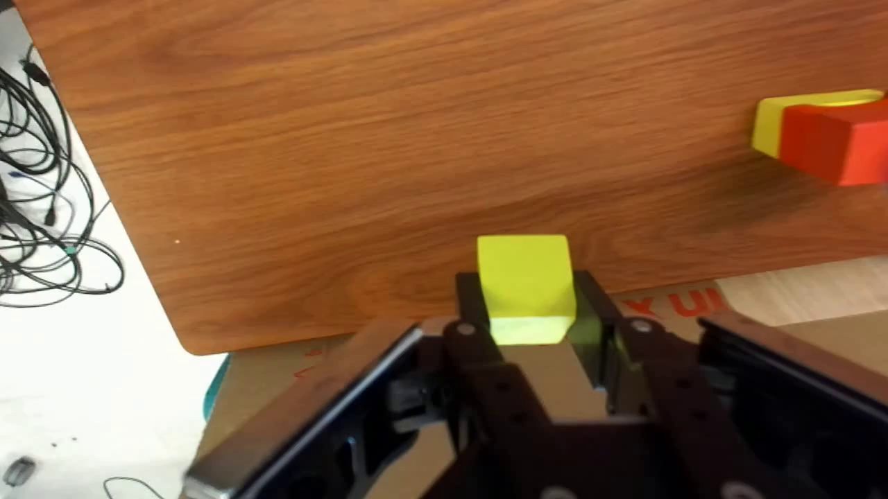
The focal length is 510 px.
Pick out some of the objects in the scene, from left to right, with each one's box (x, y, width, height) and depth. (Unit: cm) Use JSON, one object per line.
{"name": "black cable", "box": [0, 45, 125, 263], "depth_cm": 127.4}
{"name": "cardboard box", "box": [198, 281, 690, 218], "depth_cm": 39.2}
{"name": "red block", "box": [780, 100, 108, 86], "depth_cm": 23.1}

